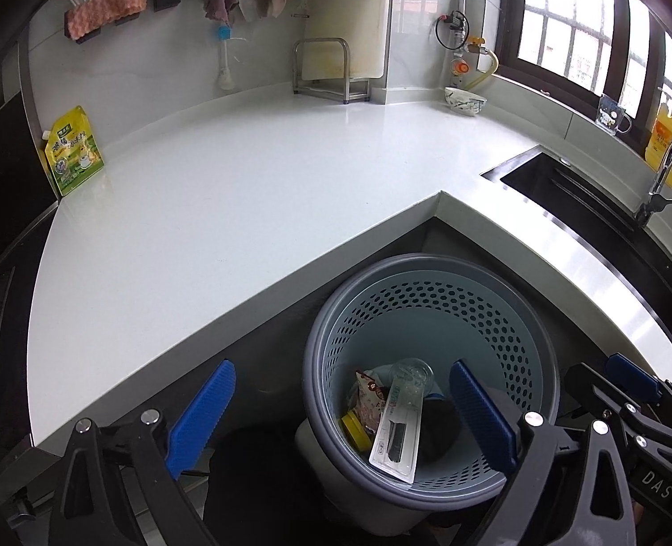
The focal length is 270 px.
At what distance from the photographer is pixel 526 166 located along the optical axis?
0.409m

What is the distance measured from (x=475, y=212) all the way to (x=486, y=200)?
0.122 feet

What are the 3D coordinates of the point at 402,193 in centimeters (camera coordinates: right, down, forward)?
(7.0, -8.5, 27.4)

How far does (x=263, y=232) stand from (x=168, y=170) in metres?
0.249

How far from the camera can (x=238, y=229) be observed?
0.759 ft

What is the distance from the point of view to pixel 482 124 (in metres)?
0.531

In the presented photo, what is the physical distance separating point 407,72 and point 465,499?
2.655ft

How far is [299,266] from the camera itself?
7.94 inches

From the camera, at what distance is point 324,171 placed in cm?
30.4

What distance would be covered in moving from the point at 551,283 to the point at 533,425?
9.09 inches

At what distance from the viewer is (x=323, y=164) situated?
31.8 cm

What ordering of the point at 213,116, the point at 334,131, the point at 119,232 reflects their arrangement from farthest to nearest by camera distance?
the point at 213,116
the point at 334,131
the point at 119,232

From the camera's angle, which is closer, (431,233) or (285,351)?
(285,351)

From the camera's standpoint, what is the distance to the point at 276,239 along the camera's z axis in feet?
0.730

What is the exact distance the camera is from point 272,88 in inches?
23.84

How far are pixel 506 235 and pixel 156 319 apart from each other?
1.074ft

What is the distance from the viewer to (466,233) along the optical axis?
28.5 cm

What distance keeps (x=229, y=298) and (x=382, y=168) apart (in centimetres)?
23.6

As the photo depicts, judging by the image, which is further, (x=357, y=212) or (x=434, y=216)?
(x=434, y=216)

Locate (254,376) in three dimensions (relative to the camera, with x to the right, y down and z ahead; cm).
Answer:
(-8.6, 10.7, 26.1)

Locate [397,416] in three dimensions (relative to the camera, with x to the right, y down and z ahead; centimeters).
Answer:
(7.7, 18.1, 30.4)

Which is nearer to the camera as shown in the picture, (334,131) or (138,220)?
(138,220)

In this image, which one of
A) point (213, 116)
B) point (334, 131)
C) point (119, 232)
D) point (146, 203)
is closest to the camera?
point (119, 232)
